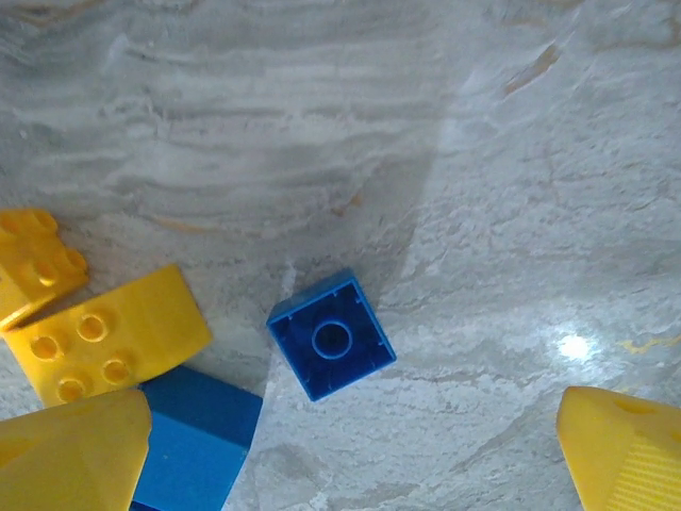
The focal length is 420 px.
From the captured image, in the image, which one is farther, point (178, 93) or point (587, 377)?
point (587, 377)

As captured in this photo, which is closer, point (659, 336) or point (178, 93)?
point (178, 93)

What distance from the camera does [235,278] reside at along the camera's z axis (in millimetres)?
153

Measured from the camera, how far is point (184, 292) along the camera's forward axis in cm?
14.9

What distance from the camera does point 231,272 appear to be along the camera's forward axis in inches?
5.99

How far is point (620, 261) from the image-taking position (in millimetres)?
160

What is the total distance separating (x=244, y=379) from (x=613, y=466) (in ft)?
0.399

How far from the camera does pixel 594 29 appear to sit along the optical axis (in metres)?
0.145

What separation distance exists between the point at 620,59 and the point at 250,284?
15.6cm

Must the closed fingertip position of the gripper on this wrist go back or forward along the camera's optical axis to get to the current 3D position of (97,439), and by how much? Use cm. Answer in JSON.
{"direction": "back", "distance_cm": 1.7}

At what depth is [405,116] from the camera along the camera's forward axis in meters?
0.147

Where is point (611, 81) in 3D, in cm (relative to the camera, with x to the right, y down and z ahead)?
(9.6, -6.3, 14.8)

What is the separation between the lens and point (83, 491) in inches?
2.84

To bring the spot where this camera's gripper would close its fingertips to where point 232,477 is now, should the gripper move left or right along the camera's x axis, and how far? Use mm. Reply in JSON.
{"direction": "left", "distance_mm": 37}

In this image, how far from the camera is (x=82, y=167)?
0.143 m

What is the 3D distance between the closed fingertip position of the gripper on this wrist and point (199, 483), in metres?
0.071

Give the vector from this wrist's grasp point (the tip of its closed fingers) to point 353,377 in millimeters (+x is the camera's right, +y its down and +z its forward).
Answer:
(1, 4, 43)

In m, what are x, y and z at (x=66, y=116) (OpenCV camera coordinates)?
(-0.095, -0.048, 0.140)

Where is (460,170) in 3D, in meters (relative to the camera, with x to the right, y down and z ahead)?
(0.041, -0.031, 0.151)

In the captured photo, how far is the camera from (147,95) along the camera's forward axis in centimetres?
14.1

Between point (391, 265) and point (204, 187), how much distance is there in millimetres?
72

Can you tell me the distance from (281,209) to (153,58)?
0.216 feet

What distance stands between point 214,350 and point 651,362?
174 mm

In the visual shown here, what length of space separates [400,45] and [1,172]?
14.4 centimetres

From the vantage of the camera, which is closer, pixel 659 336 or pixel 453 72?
pixel 453 72
